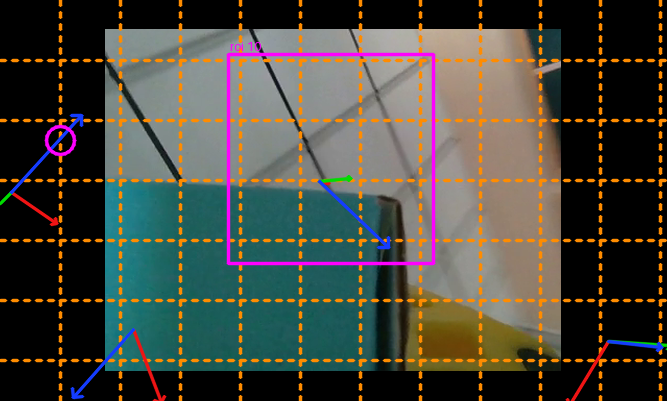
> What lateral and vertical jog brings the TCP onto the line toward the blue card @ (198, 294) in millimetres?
left by 20 mm and up by 38 mm
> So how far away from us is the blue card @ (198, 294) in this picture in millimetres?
about 45 mm
